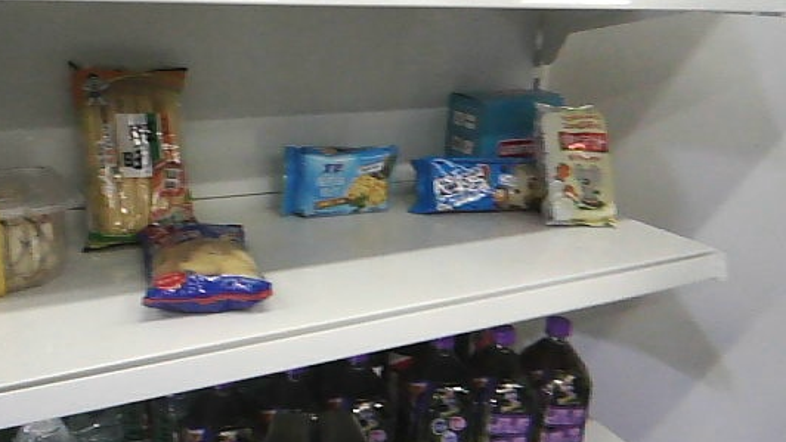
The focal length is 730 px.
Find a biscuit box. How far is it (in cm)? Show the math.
Location: (492, 121)
Opposite edges: (502, 157), (504, 91)
Span in the image = √((504 - 502)² + (157 - 91)²) = 66 px
Physical span ≈ 9.2 cm
Distance from the camera = focal length × physical span / span in the image = 730 × 9.2 / 66 = 101.8 cm
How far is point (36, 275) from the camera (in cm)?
72.3
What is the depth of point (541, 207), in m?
1.000
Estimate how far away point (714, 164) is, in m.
1.071
